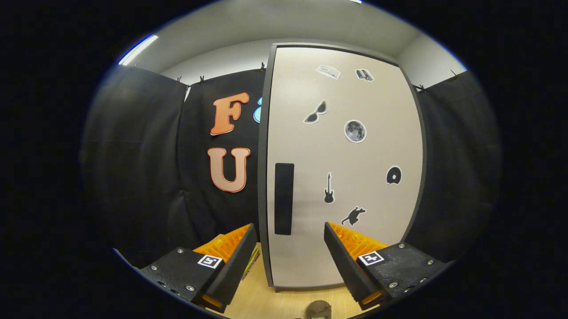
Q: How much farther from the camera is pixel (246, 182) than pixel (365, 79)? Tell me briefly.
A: That's about 55.8 centimeters.
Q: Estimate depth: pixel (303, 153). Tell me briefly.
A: That's 24.7 centimeters.
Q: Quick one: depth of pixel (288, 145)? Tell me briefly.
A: Maybe 24.7 centimeters.
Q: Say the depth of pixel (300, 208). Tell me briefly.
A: It's roughly 25.1 centimeters from the lens.
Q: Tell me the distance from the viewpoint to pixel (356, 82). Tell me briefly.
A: That's 22.8 centimeters.
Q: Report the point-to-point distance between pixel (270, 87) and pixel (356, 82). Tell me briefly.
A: I'd say 17.6 centimeters.
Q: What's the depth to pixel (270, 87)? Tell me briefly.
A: Its depth is about 24.7 centimeters.
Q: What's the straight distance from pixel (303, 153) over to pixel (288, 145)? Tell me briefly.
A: roughly 3.1 centimeters
